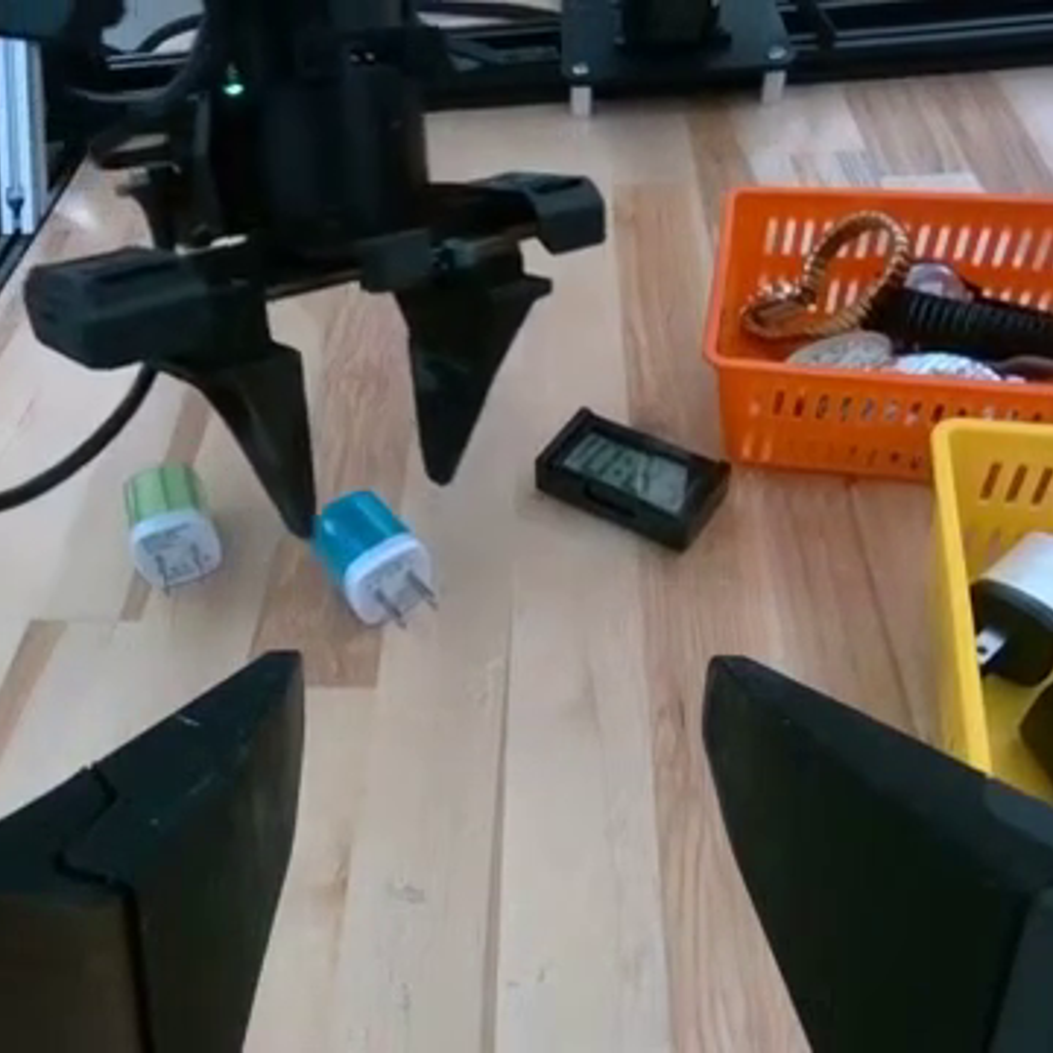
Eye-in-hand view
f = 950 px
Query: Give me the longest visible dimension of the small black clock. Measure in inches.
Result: 2.5 inches
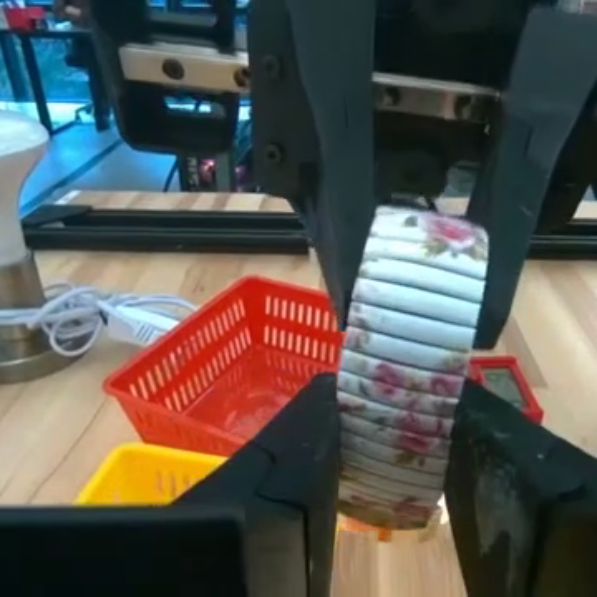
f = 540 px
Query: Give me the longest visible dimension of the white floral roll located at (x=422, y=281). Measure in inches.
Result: 2.2 inches
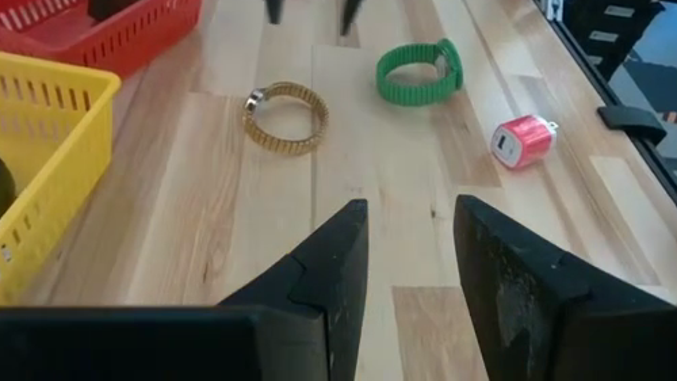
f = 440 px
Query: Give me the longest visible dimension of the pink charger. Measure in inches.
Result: 1.9 inches
